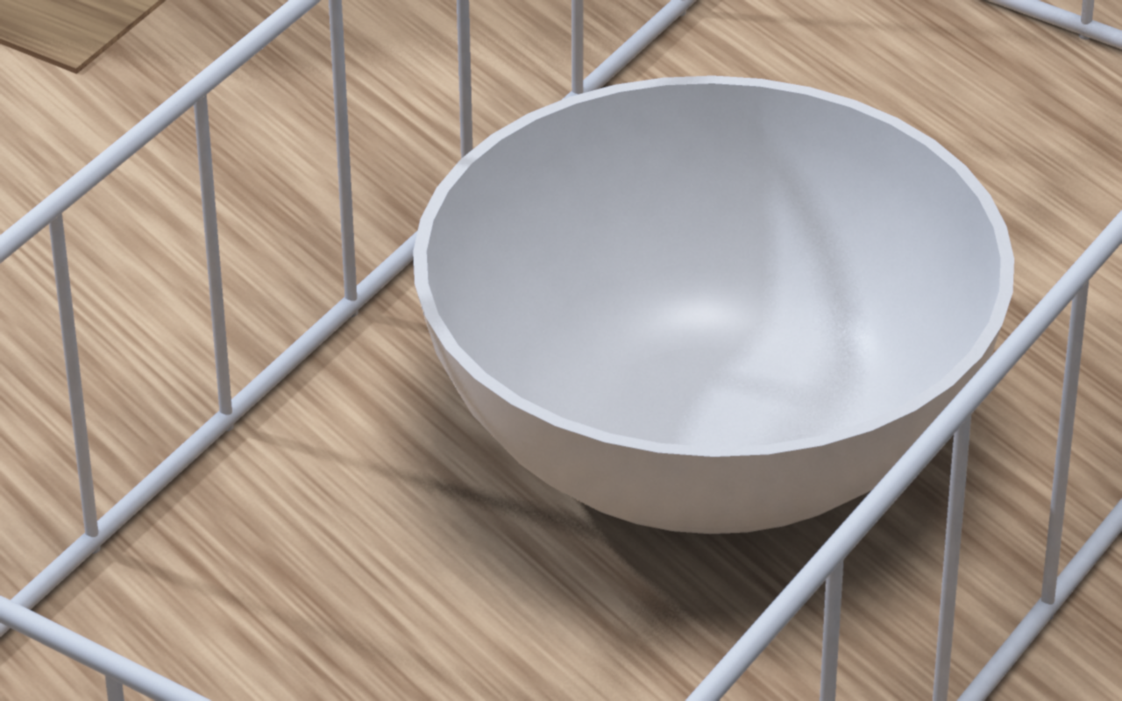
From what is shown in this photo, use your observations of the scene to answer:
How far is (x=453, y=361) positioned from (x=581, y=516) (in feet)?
0.196

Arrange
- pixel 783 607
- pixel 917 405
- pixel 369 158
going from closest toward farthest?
pixel 783 607, pixel 917 405, pixel 369 158

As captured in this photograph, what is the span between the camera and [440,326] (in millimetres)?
857

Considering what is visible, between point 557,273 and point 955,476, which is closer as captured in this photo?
point 955,476

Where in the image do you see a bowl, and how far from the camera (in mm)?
[711, 296], 935 mm

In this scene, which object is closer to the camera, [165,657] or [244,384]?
[165,657]

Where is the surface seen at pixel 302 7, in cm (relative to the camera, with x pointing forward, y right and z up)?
(86.9, -5.8, 7.7)

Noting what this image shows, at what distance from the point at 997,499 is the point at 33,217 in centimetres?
23.5

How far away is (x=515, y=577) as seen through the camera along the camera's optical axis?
2.868 ft

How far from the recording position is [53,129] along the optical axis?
3.287 feet

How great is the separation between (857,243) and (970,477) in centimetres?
6.6

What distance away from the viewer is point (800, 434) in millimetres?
904

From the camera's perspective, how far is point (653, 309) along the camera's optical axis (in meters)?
0.934

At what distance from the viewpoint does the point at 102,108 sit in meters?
1.009

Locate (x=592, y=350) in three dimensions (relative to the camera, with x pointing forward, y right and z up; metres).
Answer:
(0.925, 0.007, 0.000)

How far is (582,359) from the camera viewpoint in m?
0.923

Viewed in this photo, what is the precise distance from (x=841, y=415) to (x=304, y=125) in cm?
17.8

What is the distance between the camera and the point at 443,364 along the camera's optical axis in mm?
863
